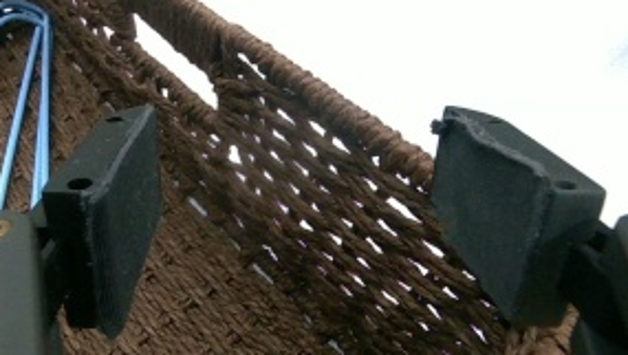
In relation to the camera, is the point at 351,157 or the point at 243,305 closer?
the point at 351,157

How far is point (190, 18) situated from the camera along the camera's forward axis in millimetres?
192

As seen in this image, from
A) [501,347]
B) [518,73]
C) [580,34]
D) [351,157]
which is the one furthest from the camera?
[580,34]

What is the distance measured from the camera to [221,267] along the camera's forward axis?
0.770ft

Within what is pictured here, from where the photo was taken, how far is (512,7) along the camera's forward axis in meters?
0.451

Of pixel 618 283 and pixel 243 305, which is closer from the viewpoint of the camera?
pixel 618 283

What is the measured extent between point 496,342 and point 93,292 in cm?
11.3

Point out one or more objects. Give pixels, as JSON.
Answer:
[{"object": "hangers", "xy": [45, 47]}]

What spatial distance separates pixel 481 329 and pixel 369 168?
0.192ft

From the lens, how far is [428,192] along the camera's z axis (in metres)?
0.141

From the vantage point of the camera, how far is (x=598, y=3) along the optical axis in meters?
0.474

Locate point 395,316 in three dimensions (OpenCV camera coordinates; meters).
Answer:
(0.029, 0.050, 0.176)

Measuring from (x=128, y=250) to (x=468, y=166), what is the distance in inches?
2.79

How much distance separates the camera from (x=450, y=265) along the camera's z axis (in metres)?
0.147

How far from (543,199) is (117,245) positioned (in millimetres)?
73

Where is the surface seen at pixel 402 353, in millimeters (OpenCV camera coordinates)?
(33, 67, 185)

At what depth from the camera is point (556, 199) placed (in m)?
0.081

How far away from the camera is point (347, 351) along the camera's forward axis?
0.706 ft
